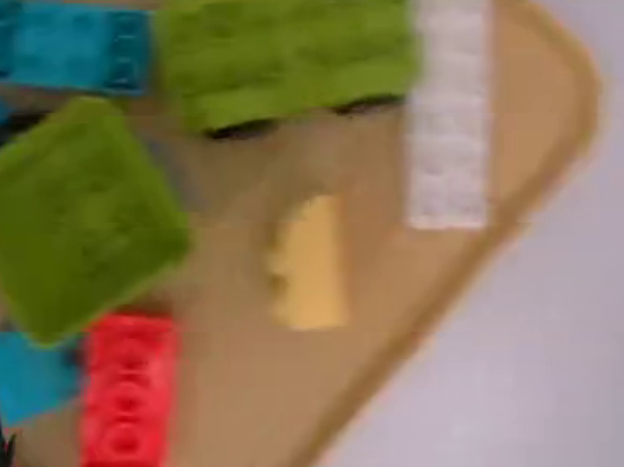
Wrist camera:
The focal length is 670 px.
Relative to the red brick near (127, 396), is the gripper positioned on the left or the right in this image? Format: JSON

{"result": "right"}

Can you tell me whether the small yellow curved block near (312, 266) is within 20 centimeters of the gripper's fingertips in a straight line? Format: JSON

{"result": true}

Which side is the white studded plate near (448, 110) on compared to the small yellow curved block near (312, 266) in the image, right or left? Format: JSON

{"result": "right"}

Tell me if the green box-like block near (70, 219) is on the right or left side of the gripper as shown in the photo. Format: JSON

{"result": "left"}

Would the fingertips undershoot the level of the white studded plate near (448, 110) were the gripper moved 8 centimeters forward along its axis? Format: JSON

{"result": true}

